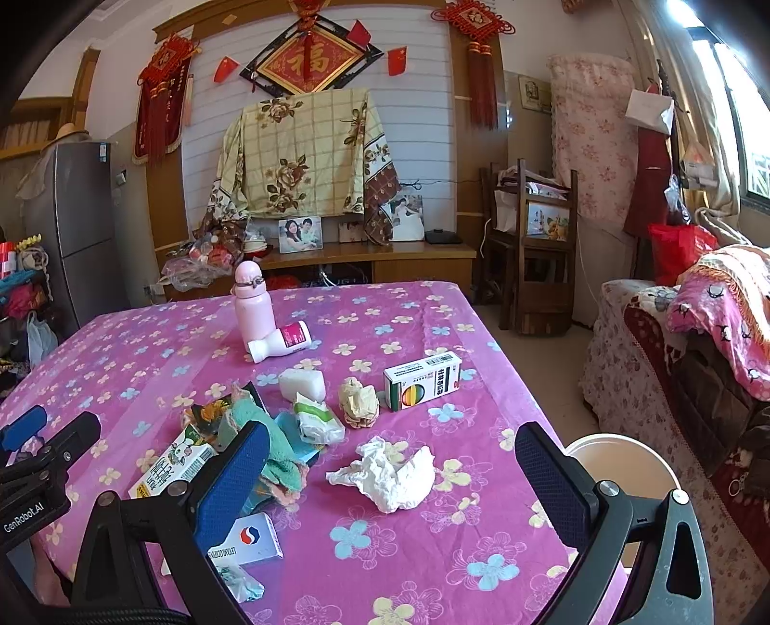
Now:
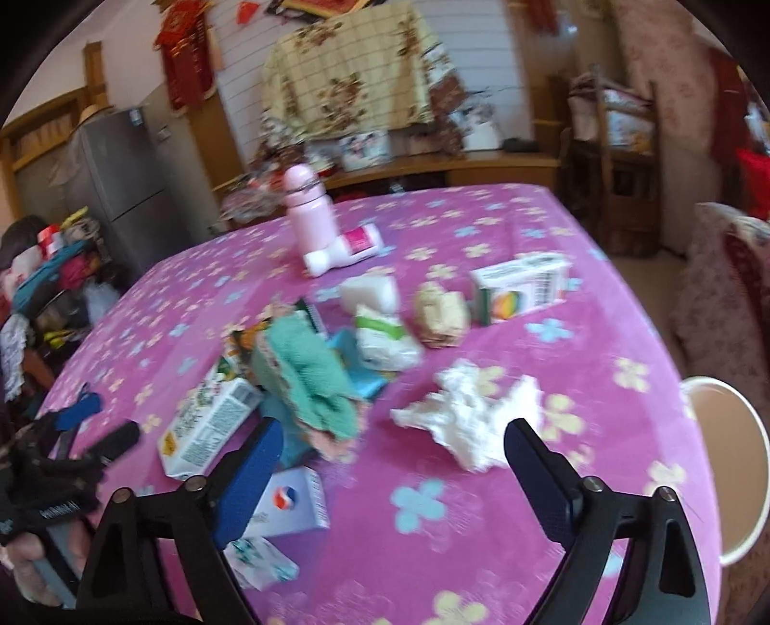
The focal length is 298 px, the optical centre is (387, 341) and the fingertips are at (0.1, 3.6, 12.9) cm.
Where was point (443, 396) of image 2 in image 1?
[364, 462]
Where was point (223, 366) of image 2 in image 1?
[190, 433]
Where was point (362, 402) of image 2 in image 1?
[304, 466]
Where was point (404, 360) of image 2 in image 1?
[333, 436]
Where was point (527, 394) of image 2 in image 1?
[427, 460]
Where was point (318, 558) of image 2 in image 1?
[279, 581]
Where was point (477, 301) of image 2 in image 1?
[389, 392]
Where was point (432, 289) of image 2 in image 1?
[354, 383]
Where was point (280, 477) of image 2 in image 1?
[244, 520]
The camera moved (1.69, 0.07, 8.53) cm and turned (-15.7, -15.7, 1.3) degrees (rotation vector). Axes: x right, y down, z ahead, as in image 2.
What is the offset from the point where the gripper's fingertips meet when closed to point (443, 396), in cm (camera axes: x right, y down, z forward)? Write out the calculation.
Match in image 1: (364, 462)
Lens distortion: too large to triangulate
Depth ≈ 20.7 cm
Right of the camera = (x − centre x) × depth ÷ focal length = (443 − 387) × 20.7 ÷ 298 = 3.9 cm
Down from the camera = (y − centre y) × depth ÷ focal length = (396 − 341) × 20.7 ÷ 298 = 3.8 cm
From the fingertips = (right, down, depth) − fingertips = (3.9, 3.8, 20.7) − (0.1, 3.6, 12.9) = (3.8, 0.2, 7.8) cm
Would closing now pinch that exact spot? no
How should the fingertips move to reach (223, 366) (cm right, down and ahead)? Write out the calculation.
Match in image 1: (190, 433)
Lens distortion: too large to triangulate
Depth ≈ 23.3 cm
Right of the camera ≈ -14.5 cm
Down from the camera ≈ 2.1 cm
From the fingertips = (right, down, depth) − fingertips = (-14.5, 2.1, 23.3) − (0.1, 3.6, 12.9) = (-14.6, -1.5, 10.4) cm
Would closing now pinch that exact spot? no
